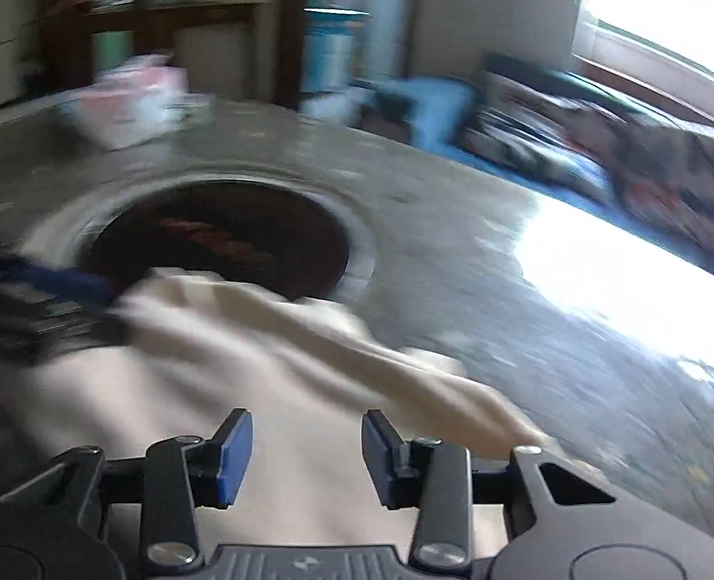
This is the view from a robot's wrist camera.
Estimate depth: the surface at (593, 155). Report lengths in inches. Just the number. 63
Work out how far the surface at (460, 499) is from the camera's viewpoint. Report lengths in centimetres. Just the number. 7
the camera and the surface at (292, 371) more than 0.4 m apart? no
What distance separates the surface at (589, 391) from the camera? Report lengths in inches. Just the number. 11
